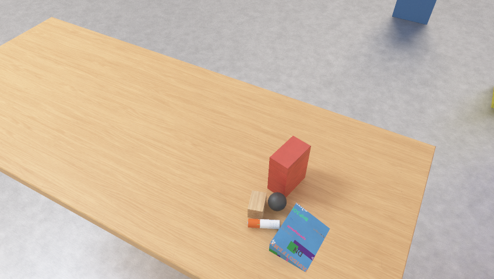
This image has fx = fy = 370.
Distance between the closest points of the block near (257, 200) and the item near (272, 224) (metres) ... 0.005 m
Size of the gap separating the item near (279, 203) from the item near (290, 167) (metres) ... 0.004 m
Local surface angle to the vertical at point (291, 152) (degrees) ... 90 deg
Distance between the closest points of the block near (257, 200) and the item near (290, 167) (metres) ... 0.028 m
